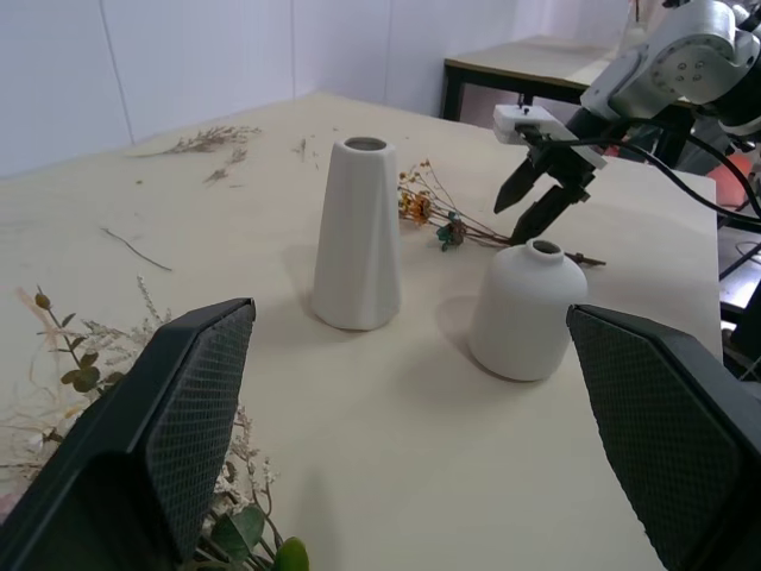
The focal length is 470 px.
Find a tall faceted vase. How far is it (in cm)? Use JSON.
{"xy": [358, 288], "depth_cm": 35.7}
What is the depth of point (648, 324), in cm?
8.2
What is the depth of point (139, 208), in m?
0.54
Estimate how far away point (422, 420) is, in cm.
31.0
